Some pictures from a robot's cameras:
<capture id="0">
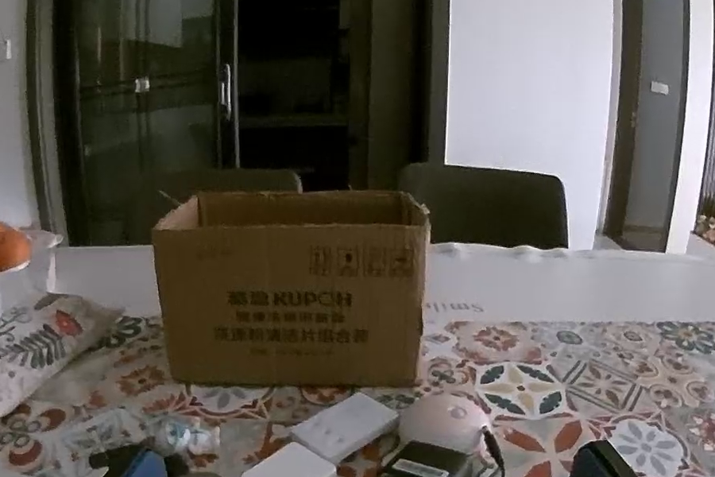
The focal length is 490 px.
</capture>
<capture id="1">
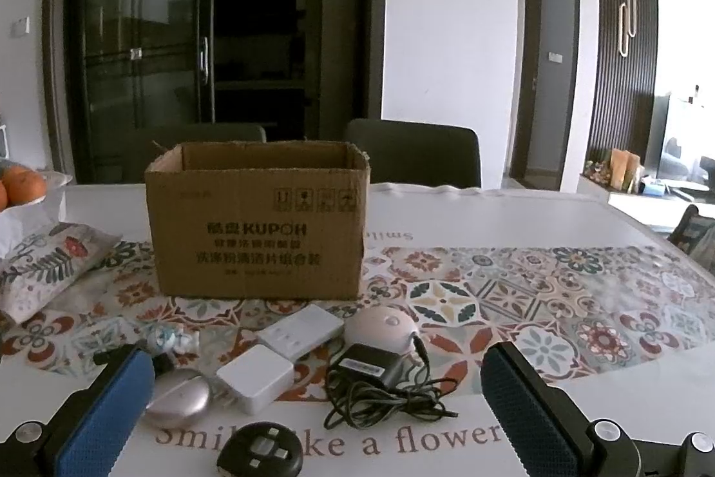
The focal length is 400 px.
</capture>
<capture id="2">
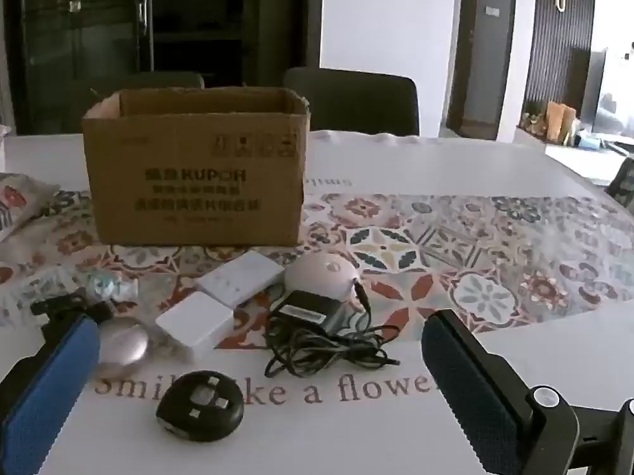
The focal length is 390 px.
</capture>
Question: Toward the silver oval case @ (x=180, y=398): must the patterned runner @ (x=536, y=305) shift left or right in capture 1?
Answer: left

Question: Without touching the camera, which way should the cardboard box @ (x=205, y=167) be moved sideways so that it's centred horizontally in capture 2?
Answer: right

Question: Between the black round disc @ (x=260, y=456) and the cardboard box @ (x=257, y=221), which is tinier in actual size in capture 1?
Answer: the black round disc

